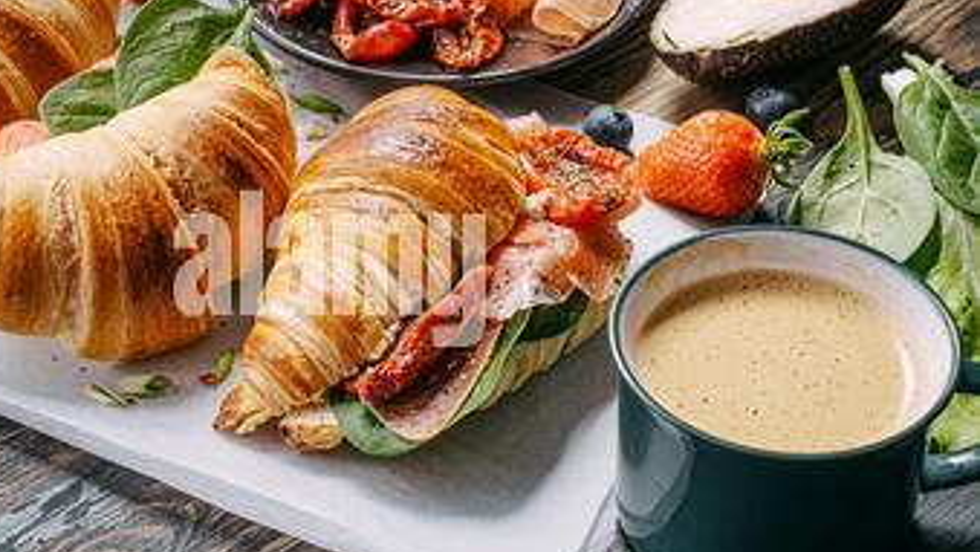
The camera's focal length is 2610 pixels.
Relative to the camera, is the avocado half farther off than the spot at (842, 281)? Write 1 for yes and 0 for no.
1
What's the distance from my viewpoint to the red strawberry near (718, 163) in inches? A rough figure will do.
31 inches
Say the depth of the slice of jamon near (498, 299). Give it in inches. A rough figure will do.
29 inches
